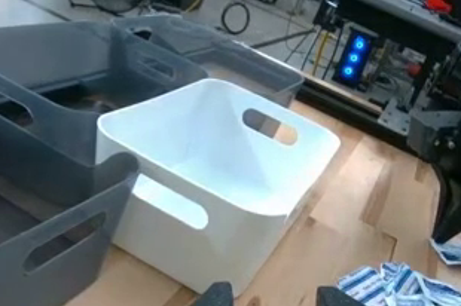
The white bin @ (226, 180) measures 13.9 cm across.
